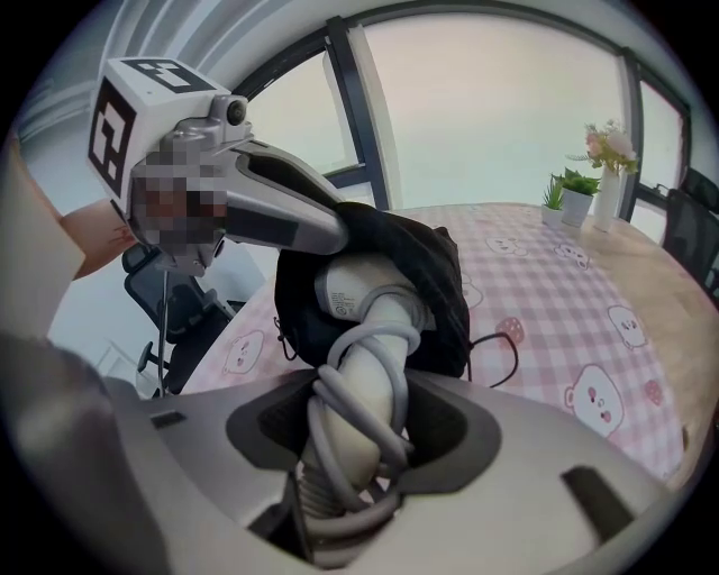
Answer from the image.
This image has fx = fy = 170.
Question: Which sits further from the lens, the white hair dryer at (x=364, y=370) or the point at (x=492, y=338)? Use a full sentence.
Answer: Comparing the white hair dryer at (x=364, y=370) and the point at (x=492, y=338), the more distant object is the point at (x=492, y=338).

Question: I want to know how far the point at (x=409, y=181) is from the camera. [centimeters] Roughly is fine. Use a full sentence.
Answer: Looking through the camera, the point at (x=409, y=181) is about 85 cm away.

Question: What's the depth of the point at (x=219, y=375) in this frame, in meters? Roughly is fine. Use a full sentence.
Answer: From the lens, the point at (x=219, y=375) is about 0.20 m away.

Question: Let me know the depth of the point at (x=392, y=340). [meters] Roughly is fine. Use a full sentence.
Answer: The estimated depth of the point at (x=392, y=340) from the camera is 0.10 m.

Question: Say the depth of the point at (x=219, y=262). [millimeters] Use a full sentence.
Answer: The z-distance from the camera to the point at (x=219, y=262) is 1290 mm.

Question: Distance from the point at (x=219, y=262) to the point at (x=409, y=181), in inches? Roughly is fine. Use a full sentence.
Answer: The point at (x=409, y=181) and the point at (x=219, y=262) sit about 67 in from each other.

